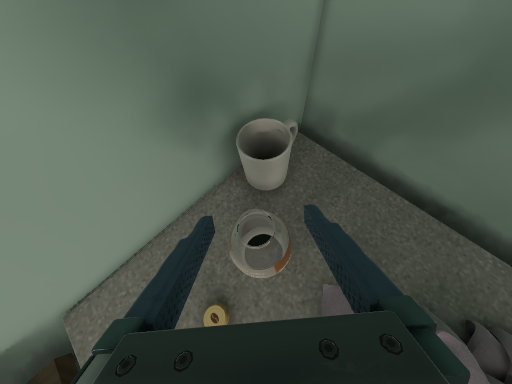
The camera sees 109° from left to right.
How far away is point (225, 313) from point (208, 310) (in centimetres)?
2.3

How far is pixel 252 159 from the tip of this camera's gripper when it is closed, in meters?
0.106

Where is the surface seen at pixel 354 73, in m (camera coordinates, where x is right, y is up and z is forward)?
(0.154, 0.186, 0.289)

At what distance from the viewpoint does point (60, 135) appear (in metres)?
0.146

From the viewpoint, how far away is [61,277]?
0.759ft

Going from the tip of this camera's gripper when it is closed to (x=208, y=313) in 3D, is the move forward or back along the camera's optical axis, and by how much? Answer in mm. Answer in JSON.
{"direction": "forward", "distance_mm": 76}

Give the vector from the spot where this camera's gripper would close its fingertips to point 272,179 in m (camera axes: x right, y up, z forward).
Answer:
(0.024, 0.044, 0.127)

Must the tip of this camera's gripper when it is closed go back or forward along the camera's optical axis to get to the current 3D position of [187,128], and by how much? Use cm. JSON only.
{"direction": "forward", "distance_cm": 6.0}

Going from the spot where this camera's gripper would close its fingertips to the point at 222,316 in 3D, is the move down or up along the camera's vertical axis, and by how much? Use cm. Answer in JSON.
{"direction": "down", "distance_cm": 13.7}

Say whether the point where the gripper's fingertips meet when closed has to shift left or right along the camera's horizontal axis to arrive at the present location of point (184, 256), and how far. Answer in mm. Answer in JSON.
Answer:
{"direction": "left", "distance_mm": 45}

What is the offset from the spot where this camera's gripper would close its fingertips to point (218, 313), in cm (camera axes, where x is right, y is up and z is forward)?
(-5.1, -13.5, 7.5)

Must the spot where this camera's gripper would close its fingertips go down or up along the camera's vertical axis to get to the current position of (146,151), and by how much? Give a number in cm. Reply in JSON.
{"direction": "up", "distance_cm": 6.9}

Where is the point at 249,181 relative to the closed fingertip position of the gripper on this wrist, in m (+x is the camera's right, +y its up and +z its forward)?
(-0.014, 0.043, 0.159)

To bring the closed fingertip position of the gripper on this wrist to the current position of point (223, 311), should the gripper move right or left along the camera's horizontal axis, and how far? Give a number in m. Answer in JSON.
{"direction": "left", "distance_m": 0.045}

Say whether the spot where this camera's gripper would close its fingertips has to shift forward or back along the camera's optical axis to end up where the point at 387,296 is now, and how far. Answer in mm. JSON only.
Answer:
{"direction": "back", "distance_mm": 98}

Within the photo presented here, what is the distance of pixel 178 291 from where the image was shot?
3.63 inches

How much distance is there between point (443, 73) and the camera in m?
0.219

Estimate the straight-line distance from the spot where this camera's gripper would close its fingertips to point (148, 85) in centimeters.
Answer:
15.7

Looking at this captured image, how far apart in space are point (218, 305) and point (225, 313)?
13 millimetres

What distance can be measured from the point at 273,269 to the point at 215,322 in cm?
14.9
